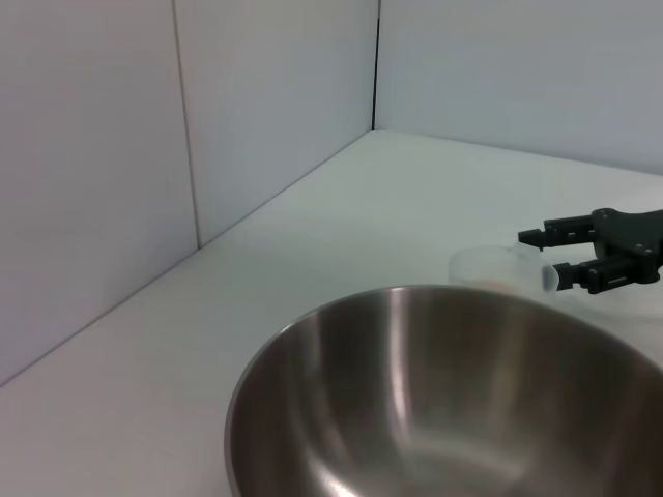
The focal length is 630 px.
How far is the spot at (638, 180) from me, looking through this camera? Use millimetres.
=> About 736 mm.
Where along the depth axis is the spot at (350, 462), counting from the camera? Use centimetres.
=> About 36.4 cm.
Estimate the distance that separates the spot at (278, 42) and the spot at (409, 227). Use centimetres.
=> About 22.7 cm.
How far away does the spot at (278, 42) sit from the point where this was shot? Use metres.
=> About 0.633 m.
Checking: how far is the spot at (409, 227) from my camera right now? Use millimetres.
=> About 639 mm.
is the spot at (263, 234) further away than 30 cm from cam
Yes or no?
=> Yes.
